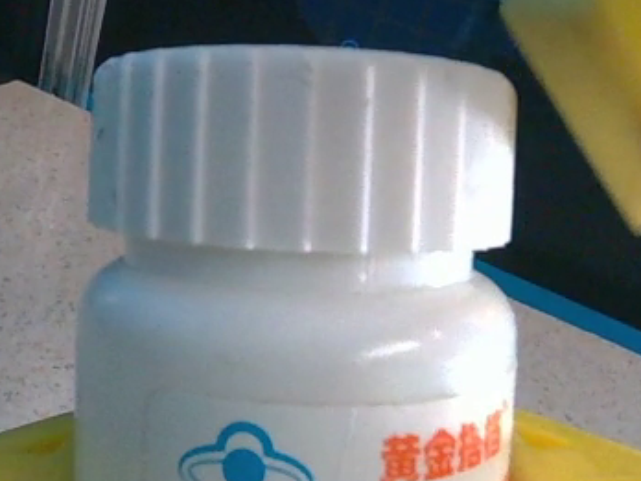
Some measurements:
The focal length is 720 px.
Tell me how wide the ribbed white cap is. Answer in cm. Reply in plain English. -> Edge to edge, the ribbed white cap spans 1.5 cm.
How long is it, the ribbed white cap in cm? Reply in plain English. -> Measured end to end, the ribbed white cap is approximately 3.7 cm.
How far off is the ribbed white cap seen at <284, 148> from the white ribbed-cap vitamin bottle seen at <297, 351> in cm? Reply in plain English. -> distance from the white ribbed-cap vitamin bottle seen at <297, 351> to the ribbed white cap seen at <284, 148> is roughly 1.5 cm
